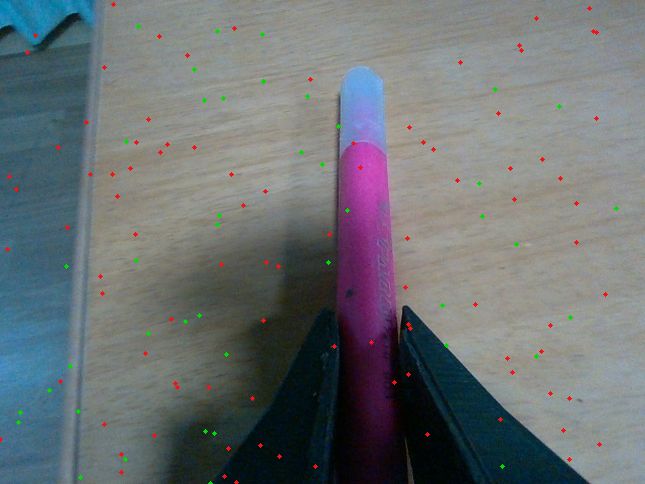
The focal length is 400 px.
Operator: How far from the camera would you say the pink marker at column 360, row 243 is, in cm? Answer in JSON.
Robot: {"estimate_cm": 10.2}
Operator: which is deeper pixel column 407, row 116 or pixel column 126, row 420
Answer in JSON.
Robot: {"estimate": "pixel column 407, row 116"}
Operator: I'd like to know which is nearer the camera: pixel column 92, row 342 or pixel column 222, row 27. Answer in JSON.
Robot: {"estimate": "pixel column 92, row 342"}
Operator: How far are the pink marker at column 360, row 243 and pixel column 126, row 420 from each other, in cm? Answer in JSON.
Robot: {"estimate_cm": 7.5}
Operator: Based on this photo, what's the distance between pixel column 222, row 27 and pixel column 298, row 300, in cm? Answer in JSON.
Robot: {"estimate_cm": 14.2}
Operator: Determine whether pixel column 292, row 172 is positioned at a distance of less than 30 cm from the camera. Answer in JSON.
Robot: {"estimate": true}
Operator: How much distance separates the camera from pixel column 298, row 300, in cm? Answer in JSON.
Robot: {"estimate_cm": 11.7}
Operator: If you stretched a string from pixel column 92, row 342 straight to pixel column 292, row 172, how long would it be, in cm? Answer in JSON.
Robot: {"estimate_cm": 8.1}
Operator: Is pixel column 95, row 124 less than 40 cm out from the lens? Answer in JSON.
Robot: {"estimate": true}
